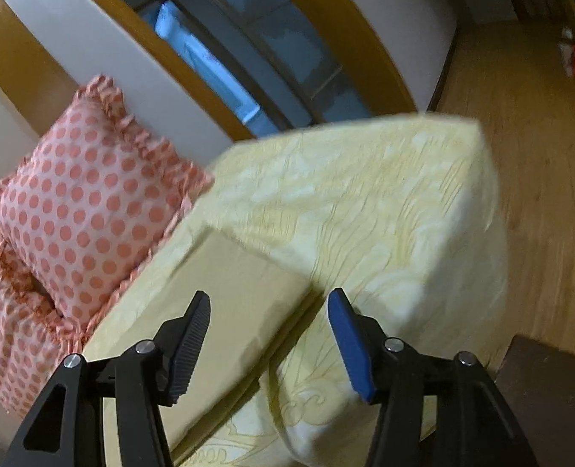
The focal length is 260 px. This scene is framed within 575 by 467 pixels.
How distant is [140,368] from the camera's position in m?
0.060

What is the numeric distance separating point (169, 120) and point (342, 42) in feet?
3.613

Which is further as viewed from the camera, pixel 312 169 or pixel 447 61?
pixel 447 61

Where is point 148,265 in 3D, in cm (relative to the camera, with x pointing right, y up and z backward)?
(-22.0, -5.2, -37.5)

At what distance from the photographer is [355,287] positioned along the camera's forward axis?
0.445 feet

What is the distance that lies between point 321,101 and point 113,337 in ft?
4.568

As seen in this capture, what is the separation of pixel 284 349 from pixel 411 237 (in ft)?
0.306

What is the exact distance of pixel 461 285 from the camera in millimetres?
119

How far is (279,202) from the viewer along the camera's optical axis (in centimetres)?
24.0

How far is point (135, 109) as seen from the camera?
52.1 cm

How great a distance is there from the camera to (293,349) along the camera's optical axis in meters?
0.135

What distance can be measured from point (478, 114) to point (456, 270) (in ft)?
6.068

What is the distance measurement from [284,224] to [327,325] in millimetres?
99

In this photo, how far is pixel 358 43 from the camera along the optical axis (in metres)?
1.080

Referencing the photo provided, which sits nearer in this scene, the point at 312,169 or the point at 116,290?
the point at 312,169

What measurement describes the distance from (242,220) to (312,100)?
1.219m

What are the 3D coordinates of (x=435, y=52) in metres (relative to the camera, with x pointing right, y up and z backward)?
(1.327, 1.550, -1.607)

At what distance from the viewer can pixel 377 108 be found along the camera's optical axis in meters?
1.445

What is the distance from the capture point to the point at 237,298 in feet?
0.563

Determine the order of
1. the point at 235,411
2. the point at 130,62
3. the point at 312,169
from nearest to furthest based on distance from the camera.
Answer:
the point at 235,411 → the point at 312,169 → the point at 130,62

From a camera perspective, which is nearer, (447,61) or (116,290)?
(116,290)

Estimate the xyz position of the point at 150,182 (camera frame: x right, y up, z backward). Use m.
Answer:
(-0.241, 0.091, -0.412)

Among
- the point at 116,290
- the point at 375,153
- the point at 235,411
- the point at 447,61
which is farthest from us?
the point at 447,61
